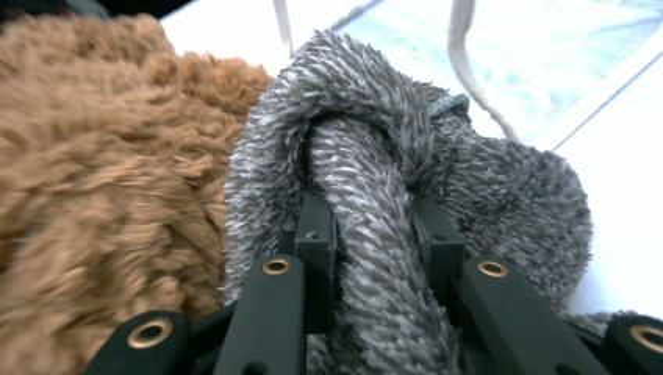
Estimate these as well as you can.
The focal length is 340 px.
**Question:** Depth order question: does the point at [230, 307] come after the point at [282, 88] going away from the camera? Return a boolean.
**Answer:** false

**Question:** Can you tell how far the point at [343, 283] is from the camera? Tell me briefly.
**Answer:** Somewhere near 75 mm.

**Question:** Based on this photo, what's the distance between the point at [657, 146] and the point at [263, 125]? Tell me briefly.
**Answer:** Close to 198 mm.

**Question:** What's the z-distance of the point at [263, 125] from the camera? Tell me briefly.
**Answer:** About 92 mm from the camera.

